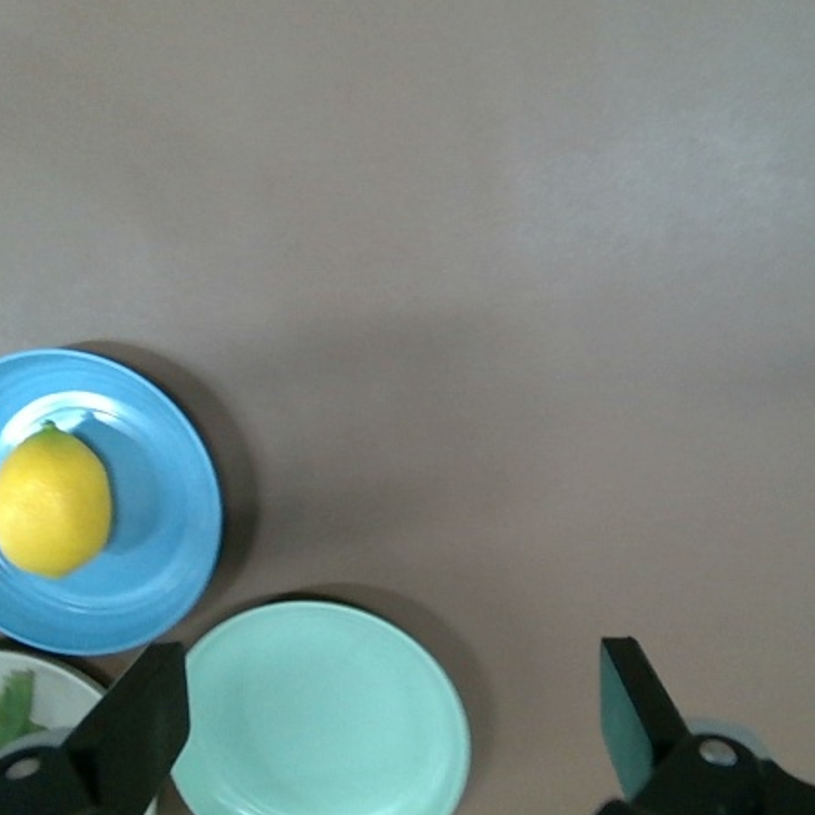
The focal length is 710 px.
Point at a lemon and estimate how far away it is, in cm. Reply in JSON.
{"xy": [51, 501], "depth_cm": 39.3}
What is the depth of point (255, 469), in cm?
44.7
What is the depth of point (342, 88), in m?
0.40
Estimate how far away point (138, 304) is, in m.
0.43
